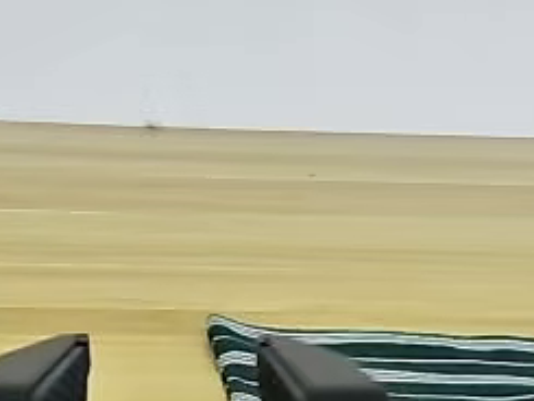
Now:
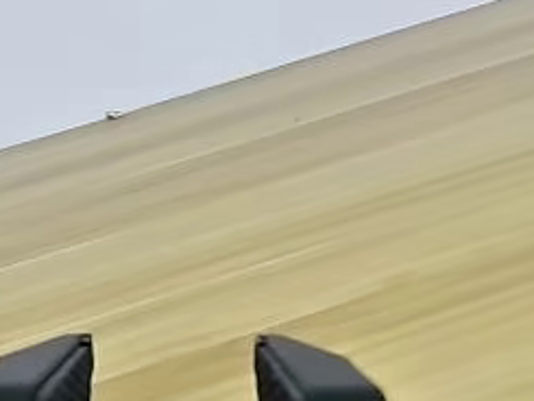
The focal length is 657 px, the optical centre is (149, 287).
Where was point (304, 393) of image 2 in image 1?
on the gripper
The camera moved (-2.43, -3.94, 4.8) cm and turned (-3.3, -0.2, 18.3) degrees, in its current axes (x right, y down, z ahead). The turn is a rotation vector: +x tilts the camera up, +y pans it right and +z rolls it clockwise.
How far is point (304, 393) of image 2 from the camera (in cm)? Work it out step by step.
Same point in image 1: it moves with the camera, so can't triangulate
Depth ≈ 7.3 cm
